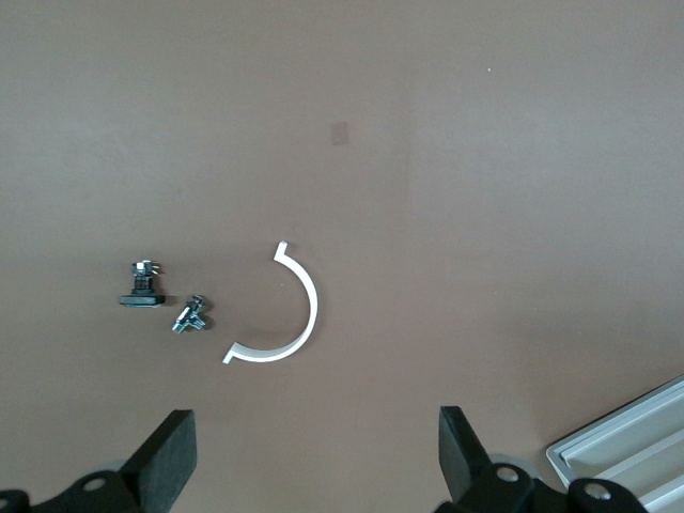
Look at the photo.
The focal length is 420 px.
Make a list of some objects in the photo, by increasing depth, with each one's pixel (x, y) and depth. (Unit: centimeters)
white plastic tray: [638, 446]; 57.8 cm
silver metal fitting: [189, 316]; 58.4 cm
white curved plastic part: [238, 350]; 60.0 cm

